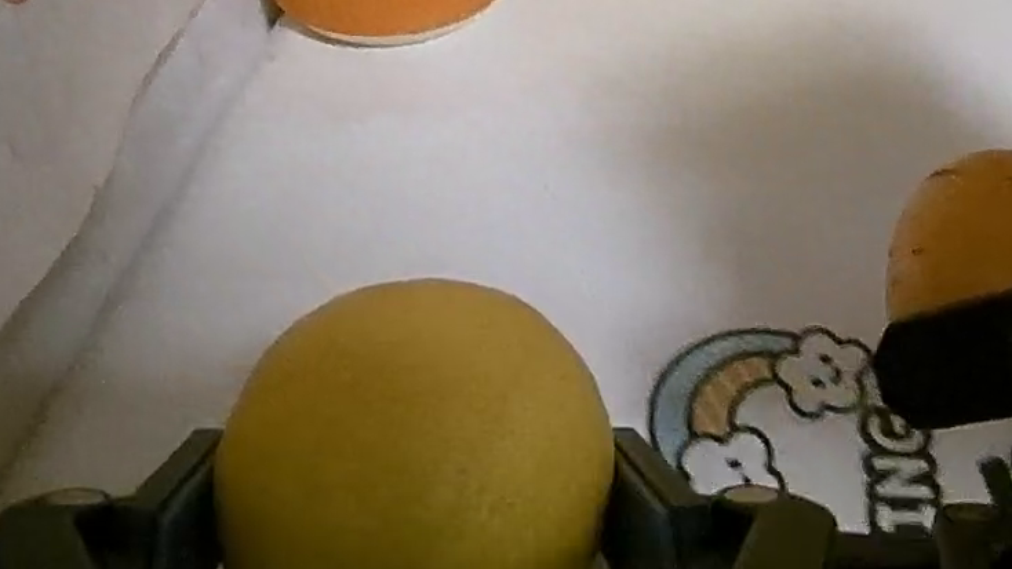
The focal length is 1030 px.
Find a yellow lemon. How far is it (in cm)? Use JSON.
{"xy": [414, 463], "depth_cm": 11.8}
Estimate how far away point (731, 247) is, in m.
0.221
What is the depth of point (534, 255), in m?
0.225
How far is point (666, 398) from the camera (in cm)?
19.0
